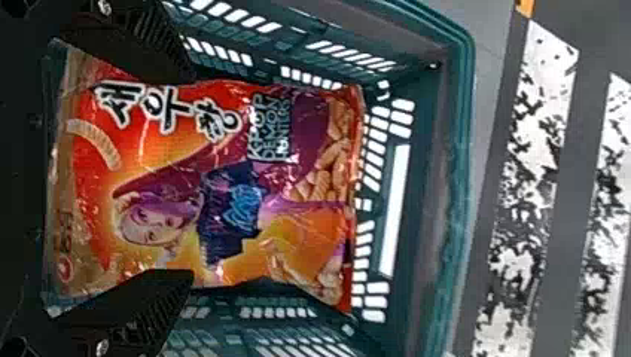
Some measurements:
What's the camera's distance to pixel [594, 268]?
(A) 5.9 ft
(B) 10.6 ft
(A) 5.9 ft
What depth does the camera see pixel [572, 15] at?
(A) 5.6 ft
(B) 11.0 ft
(A) 5.6 ft
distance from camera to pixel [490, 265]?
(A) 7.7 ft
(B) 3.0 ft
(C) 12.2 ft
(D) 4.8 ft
(D) 4.8 ft
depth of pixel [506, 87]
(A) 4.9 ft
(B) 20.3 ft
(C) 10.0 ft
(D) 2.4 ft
(A) 4.9 ft
